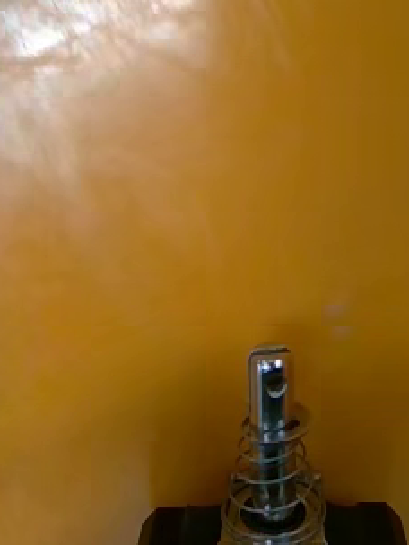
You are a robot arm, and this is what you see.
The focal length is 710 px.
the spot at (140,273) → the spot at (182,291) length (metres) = 0.006
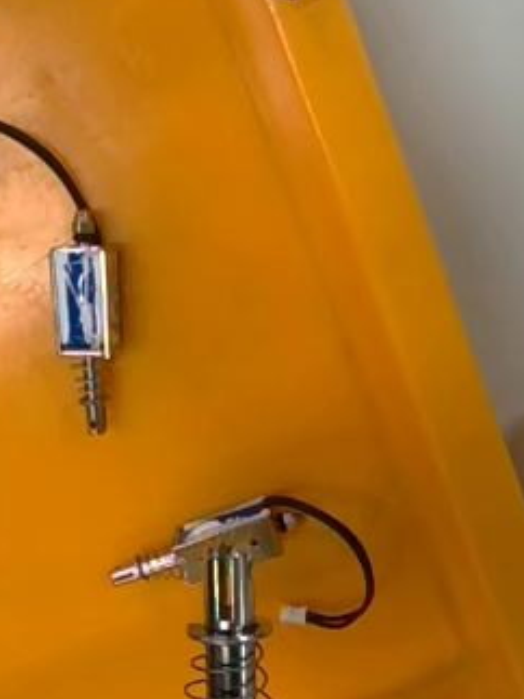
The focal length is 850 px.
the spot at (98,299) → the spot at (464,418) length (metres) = 0.101
